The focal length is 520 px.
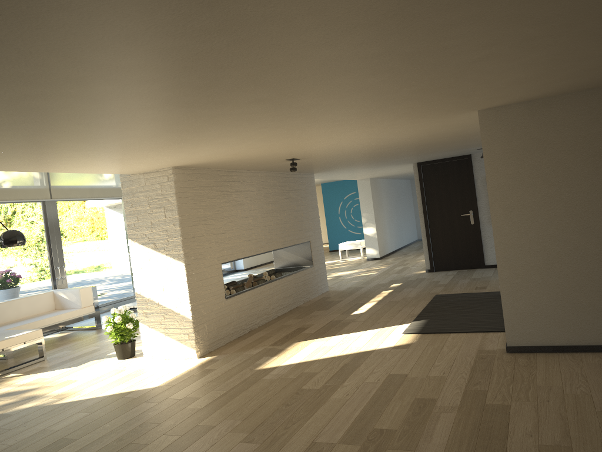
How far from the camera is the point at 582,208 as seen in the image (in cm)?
390

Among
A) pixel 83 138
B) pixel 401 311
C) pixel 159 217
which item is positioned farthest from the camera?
pixel 401 311

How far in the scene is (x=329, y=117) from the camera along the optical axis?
361 centimetres

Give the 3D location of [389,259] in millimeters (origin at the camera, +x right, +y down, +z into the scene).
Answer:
(2081, 939, 12258)

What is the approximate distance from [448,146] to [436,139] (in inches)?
44.2

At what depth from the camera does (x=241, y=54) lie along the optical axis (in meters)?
2.01

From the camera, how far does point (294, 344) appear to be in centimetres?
536

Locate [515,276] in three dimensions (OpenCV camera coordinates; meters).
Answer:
(1.70, 0.45, 4.11)

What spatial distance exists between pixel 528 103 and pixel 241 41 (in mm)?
2908

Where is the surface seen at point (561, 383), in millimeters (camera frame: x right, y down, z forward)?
(1700, 1071, 3406)

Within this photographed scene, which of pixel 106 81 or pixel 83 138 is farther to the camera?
pixel 83 138

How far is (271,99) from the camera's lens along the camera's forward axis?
2.83 m

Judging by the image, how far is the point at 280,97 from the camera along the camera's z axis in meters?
2.83

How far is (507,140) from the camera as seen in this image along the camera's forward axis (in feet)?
13.4

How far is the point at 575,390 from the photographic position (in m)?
3.26

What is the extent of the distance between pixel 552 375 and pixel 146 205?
398 cm

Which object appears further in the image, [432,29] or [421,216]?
[421,216]

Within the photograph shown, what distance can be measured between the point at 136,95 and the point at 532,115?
9.84 feet

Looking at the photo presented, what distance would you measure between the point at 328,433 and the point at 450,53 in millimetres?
2214

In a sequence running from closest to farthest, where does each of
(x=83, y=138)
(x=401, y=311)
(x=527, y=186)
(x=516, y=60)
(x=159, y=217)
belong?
(x=516, y=60) → (x=83, y=138) → (x=527, y=186) → (x=159, y=217) → (x=401, y=311)

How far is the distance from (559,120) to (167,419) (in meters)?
3.61

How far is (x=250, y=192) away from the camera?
21.8 ft

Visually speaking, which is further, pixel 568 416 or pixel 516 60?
pixel 568 416
